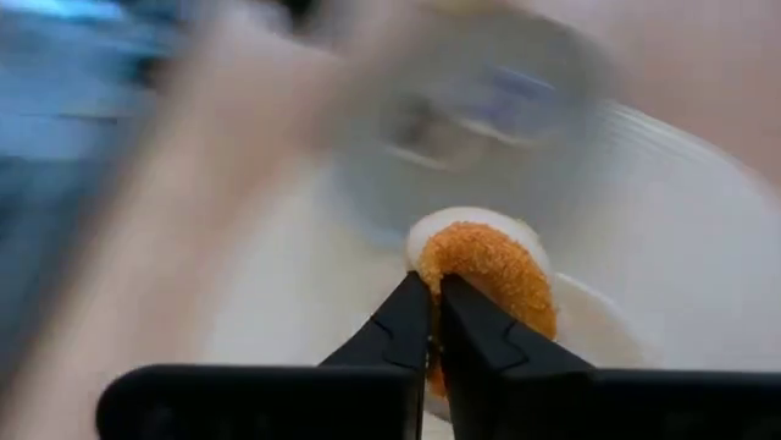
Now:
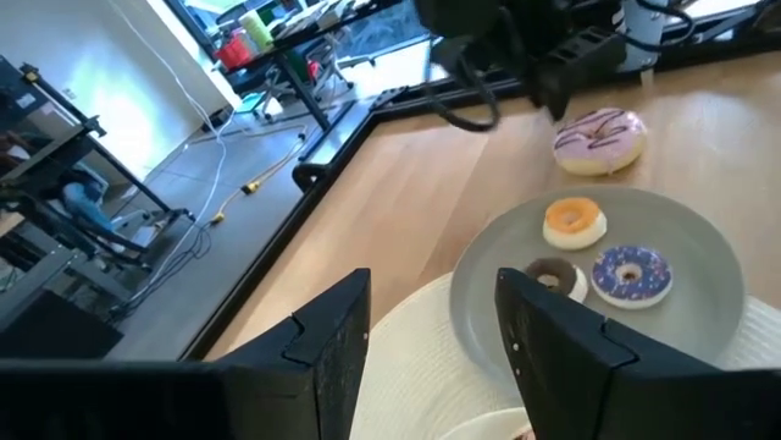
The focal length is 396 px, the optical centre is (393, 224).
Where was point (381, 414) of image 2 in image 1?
[269, 311]
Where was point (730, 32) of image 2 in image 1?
out of view
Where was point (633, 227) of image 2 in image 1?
[502, 55]
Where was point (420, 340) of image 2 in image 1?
[298, 224]
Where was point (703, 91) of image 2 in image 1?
out of view
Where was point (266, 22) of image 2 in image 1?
out of view
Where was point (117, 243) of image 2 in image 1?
out of view
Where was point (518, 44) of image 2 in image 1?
out of view
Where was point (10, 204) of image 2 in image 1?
out of view
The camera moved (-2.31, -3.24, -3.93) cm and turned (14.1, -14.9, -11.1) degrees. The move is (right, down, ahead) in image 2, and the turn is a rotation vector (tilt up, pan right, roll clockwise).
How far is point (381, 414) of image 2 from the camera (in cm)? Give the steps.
Same point in image 1: (269, 311)
Lens distortion: small
With the camera's turn undone = (269, 311) rotated by (-14.1, 14.9, 11.1) degrees = (346, 396)
Shift in x = 346 - 381 = -35 px
Pixels from centre = 346 - 393 = -47 px
Depth = (focal length * move right - pixels from centre * move ahead) / shift = (396 * (-2.31) - (-47) * (-3.93)) / (-35) = (-914.76 - 184.71) / (-35) = -1099.47 / (-35) = 31.4 cm
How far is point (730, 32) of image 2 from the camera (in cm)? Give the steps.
Same point in image 1: out of view, so can't triangulate
Depth: about 40.9 cm
